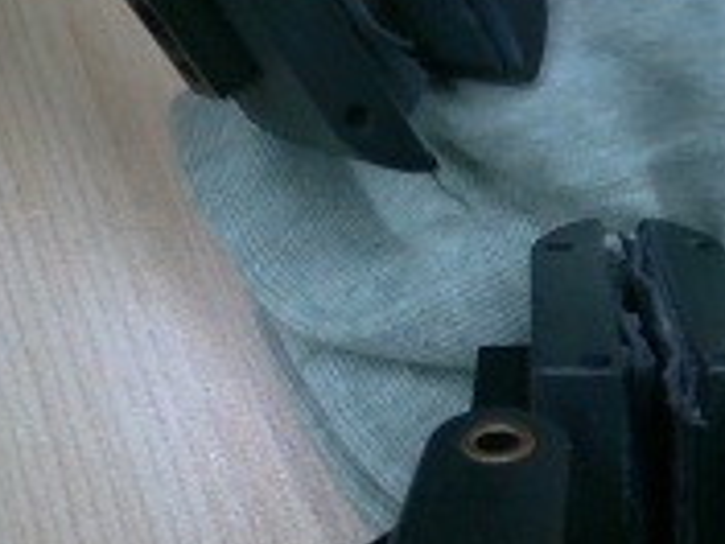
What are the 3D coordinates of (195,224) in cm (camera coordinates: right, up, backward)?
(-2.3, 0.7, -13.7)

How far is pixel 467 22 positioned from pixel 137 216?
0.211ft

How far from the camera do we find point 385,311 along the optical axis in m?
0.10

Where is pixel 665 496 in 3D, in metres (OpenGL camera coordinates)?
(0.024, -0.018, -0.068)

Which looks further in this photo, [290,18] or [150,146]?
[150,146]

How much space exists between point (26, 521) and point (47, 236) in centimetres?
4.0

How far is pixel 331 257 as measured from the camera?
0.334ft

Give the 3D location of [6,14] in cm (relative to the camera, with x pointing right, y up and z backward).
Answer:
(-5.7, 4.2, -15.8)

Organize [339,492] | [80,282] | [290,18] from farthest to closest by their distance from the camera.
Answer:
[80,282] > [339,492] > [290,18]

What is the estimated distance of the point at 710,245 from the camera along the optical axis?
8.1 centimetres

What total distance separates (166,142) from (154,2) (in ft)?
0.17

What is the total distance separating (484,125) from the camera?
0.317 ft

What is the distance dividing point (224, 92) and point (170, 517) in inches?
2.29

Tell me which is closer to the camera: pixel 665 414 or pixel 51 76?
pixel 665 414

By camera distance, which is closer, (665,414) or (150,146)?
(665,414)

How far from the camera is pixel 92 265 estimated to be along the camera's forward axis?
0.14m

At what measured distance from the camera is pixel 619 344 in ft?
0.23

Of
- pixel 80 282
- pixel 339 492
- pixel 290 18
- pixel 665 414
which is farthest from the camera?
pixel 80 282

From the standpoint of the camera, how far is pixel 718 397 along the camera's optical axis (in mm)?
62

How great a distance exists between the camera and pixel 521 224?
0.320 ft

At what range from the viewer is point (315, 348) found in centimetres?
10.6

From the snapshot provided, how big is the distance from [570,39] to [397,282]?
0.109 ft
